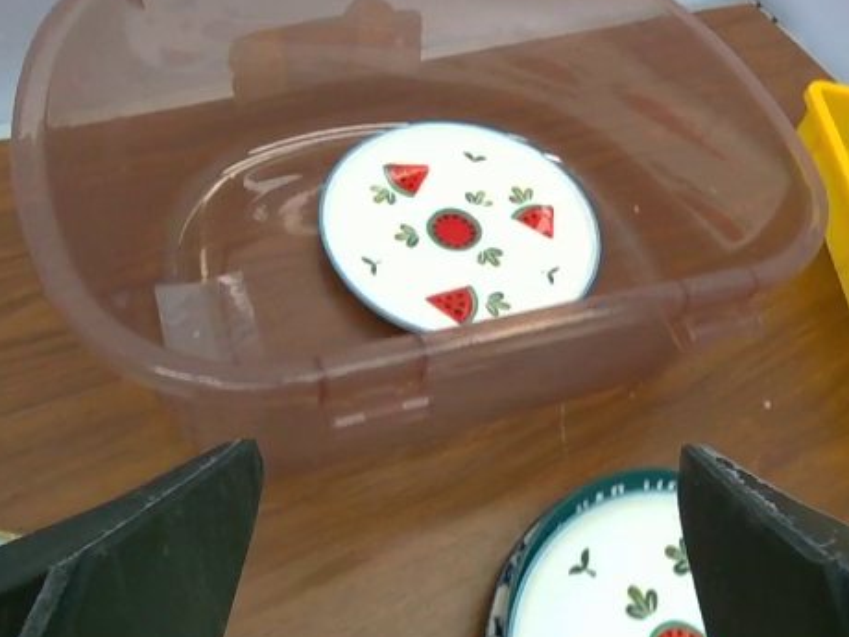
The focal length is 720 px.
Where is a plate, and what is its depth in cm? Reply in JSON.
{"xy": [454, 226], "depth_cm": 53.5}
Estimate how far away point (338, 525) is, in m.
0.409
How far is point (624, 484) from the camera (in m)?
0.427
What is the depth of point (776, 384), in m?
0.535
